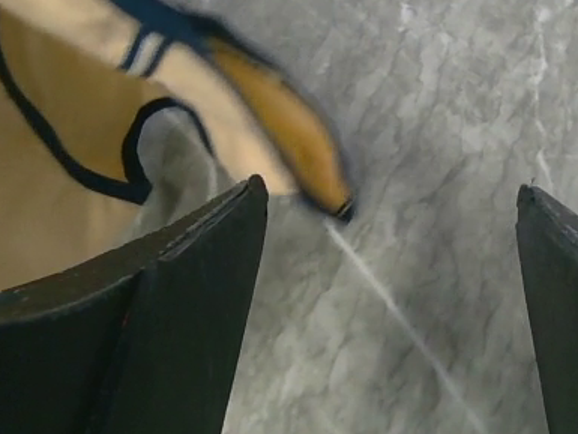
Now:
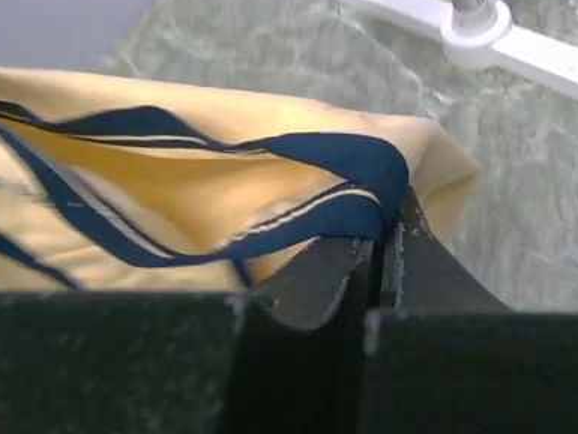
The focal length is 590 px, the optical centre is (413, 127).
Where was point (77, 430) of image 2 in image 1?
on the gripper
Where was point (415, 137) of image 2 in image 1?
moved
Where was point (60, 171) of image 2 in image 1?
out of view
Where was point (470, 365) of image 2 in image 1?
on the gripper
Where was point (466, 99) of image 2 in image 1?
out of view
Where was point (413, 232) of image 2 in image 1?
on the gripper
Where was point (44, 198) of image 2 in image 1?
out of view
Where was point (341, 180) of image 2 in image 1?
moved
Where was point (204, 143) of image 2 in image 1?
out of view
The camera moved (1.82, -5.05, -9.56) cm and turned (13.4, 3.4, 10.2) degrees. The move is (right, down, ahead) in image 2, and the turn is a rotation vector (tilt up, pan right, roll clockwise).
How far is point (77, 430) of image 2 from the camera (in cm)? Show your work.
Match in image 1: it moves with the camera, so can't triangulate
Estimated depth ~ 3.0 cm
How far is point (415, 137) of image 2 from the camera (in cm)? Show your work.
Match in image 1: it moved, so can't triangulate
Estimated depth ~ 15.3 cm
